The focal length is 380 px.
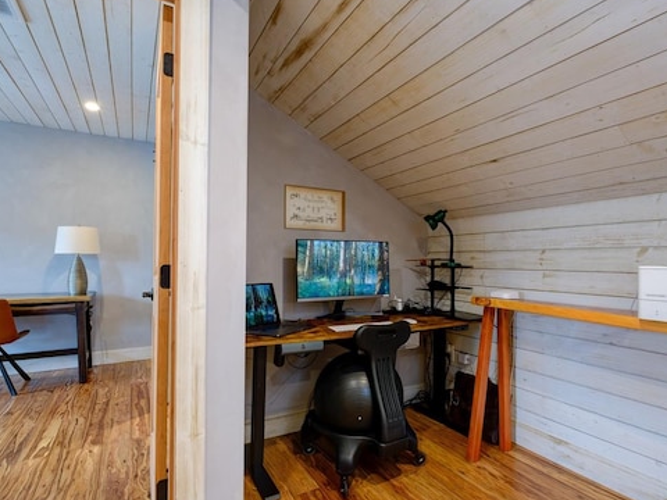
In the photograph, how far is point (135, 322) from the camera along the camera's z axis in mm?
4219

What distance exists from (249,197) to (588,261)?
2057 millimetres

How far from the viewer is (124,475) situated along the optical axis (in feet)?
7.05

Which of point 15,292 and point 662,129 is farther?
point 15,292

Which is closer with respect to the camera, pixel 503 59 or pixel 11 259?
pixel 503 59

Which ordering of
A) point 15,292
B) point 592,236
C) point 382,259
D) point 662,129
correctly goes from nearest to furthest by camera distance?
1. point 662,129
2. point 592,236
3. point 382,259
4. point 15,292

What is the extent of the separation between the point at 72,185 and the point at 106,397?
2088 millimetres

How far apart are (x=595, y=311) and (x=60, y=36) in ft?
9.87

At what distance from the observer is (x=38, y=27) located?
2.12 m

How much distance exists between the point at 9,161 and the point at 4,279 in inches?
42.2

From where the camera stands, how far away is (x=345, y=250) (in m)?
2.58

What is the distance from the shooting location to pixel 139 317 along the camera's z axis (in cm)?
423

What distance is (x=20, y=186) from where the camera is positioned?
12.6 feet

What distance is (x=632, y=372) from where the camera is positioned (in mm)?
1742

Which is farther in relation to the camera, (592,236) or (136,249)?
(136,249)

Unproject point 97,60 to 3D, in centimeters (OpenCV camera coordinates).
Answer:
(-138, -113, 245)

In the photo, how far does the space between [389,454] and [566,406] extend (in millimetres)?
1057

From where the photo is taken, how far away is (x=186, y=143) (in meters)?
1.46

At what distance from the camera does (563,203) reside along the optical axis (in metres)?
2.05

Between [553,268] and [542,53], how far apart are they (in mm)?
1254

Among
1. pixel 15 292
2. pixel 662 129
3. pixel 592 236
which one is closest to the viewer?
pixel 662 129

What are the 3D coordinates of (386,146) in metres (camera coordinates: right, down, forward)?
(0.36, -0.66, 2.42)

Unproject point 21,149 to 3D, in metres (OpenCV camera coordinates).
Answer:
(-2.82, -0.92, 3.85)
